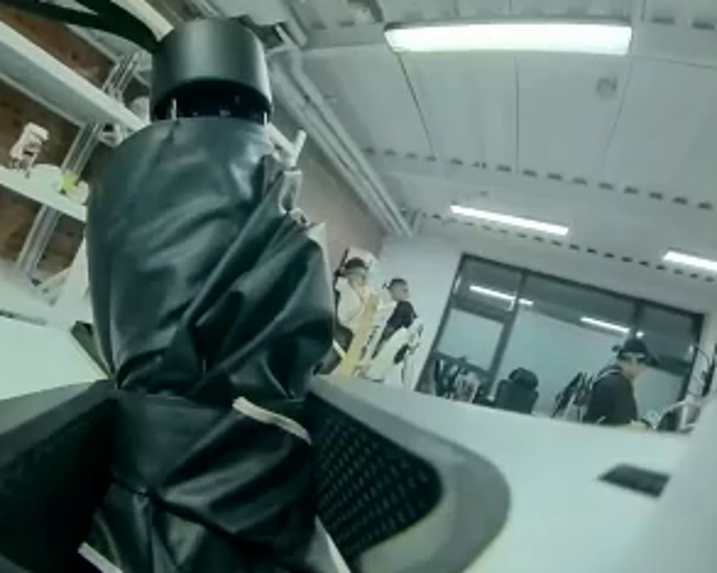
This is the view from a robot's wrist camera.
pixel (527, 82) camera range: 244.8 centimeters.
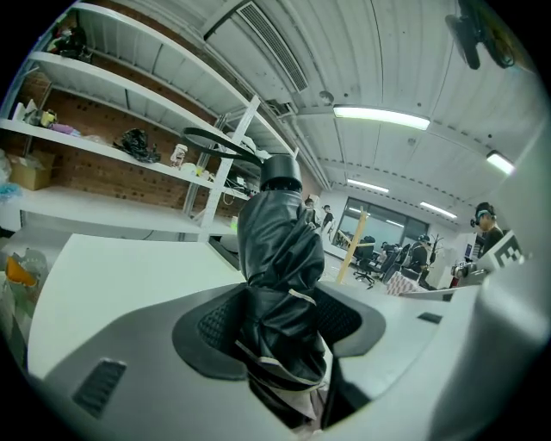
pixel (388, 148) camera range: 193.6 centimeters.
